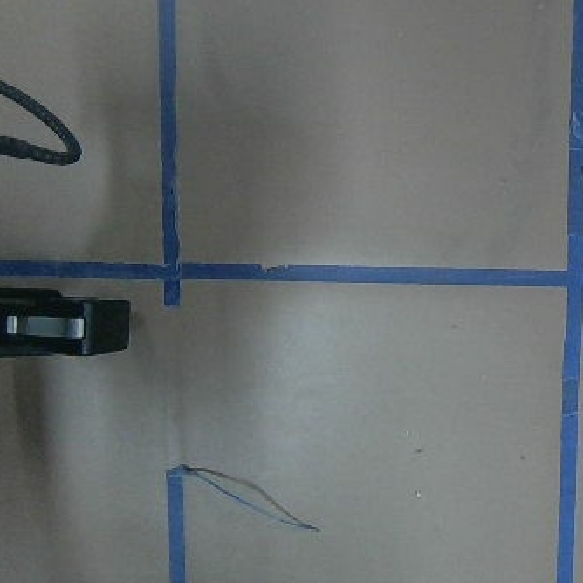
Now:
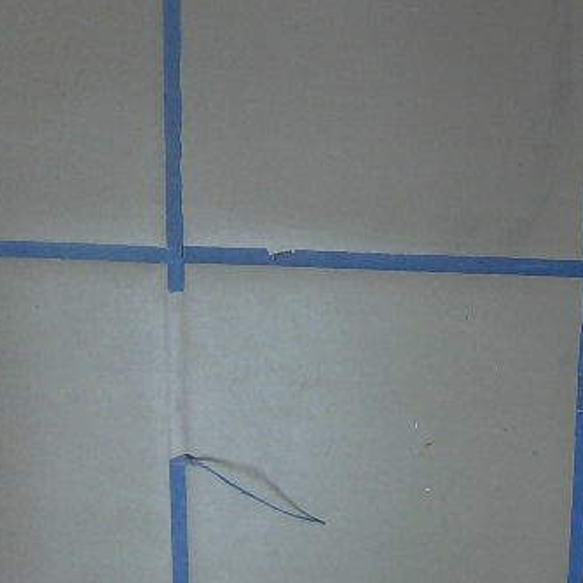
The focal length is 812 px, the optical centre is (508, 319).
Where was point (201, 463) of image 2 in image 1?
[198, 474]
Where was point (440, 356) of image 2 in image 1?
[429, 365]
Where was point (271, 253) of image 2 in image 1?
[264, 268]
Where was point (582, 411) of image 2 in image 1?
[567, 415]
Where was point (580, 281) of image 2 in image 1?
[563, 291]
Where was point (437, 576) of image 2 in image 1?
[429, 581]
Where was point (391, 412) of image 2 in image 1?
[382, 421]
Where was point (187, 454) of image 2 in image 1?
[184, 465]
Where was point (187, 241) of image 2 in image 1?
[183, 258]
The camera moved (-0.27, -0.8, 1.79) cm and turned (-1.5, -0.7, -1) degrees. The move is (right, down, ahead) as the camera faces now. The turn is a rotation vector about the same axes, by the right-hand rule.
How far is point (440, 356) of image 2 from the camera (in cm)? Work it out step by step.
Match in image 1: (429, 365)
Lens distortion: small
Without the rotation = (429, 365) rotated by (1.5, 0.7, 1) degrees = (438, 342)
Shift in y = 342 − 356 = -14 px
Pixels from centre = 342 − 319 = 23 px
Depth = (focal length × move down − pixels from centre × move ahead) / shift = (812 × (-0.8) − 23 × 1.79) / (-14) = (-649.6 − 41.17) / (-14) = -690.77 / (-14) = 49.3 cm
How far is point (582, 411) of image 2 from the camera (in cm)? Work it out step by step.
Match in image 1: (567, 415)
Lens distortion: small
Without the rotation = (567, 415) rotated by (1.5, 0.7, 1) degrees = (575, 395)
Shift in y = 395 − 411 = -16 px
Pixels from centre = 395 − 319 = 76 px
Depth = (focal length × move down − pixels from centre × move ahead) / shift = (812 × (-0.8) − 76 × 1.79) / (-16) = (-649.6 − 136.04) / (-16) = -785.64 / (-16) = 49.1 cm
